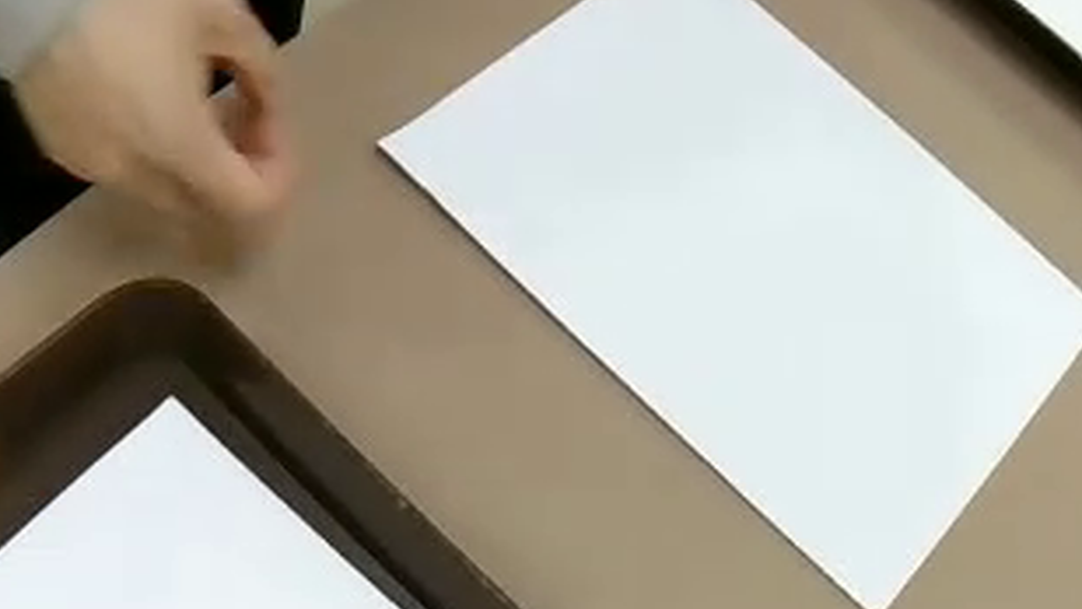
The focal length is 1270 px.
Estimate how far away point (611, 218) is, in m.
0.558
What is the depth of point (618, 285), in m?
0.545
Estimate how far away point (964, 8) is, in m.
0.672
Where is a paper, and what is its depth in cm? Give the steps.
Location: (793, 285)
Edge pixels: (536, 39), (989, 467)
Size in the image = √((989 - 536)² + (467 - 39)²) = 623 px
Actual size ≈ 29.0 cm
Depth = focal length · actual size / size in the image = 1270 · 29.0 / 623 = 59.1 cm
